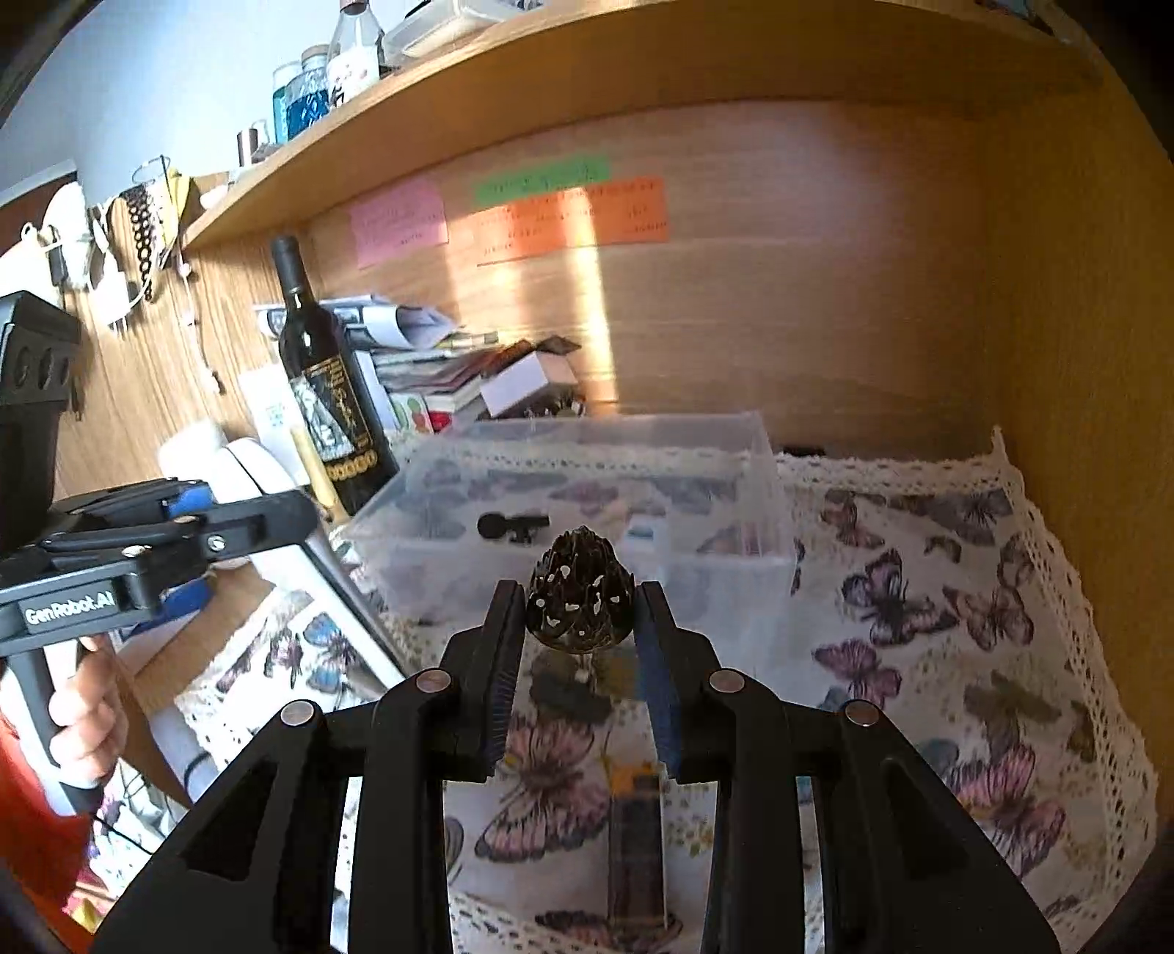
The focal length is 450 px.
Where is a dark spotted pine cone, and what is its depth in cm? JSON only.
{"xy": [579, 595], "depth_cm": 11.1}
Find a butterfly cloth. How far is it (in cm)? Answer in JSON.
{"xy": [954, 624], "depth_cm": 19.1}
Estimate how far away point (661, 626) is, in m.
0.10
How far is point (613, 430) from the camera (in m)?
0.35
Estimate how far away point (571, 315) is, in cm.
43.9
